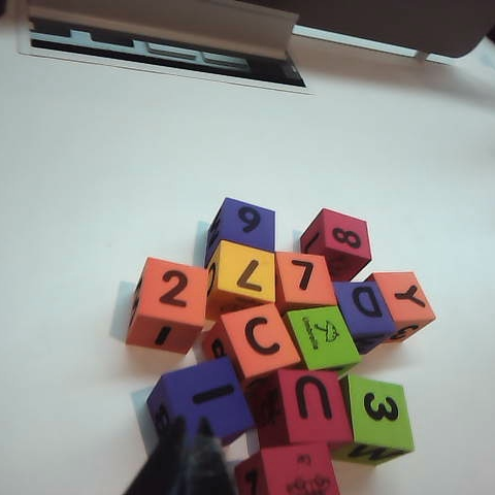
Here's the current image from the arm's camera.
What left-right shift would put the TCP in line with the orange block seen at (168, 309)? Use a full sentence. Lining my fingers up with the orange block seen at (168, 309) takes a sideways move of 4.2 centimeters to the left.
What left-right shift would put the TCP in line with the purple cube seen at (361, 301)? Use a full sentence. Lining my fingers up with the purple cube seen at (361, 301) takes a sideways move of 11.7 centimeters to the right.
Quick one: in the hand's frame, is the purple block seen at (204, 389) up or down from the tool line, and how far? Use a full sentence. The up/down offset of the purple block seen at (204, 389) from the tool axis, in the end effector's frame, is 15.6 centimeters down.
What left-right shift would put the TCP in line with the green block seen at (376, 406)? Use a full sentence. Lining my fingers up with the green block seen at (376, 406) takes a sideways move of 11.4 centimeters to the right.
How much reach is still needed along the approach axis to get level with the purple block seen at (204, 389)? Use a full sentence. Along the tool axis, the purple block seen at (204, 389) sits beyond the tool tip by 16.5 centimeters.
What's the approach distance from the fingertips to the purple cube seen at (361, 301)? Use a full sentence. Moving straight along its axis, the tool tip reaches the level of the purple cube seen at (361, 301) after 27.5 centimeters.
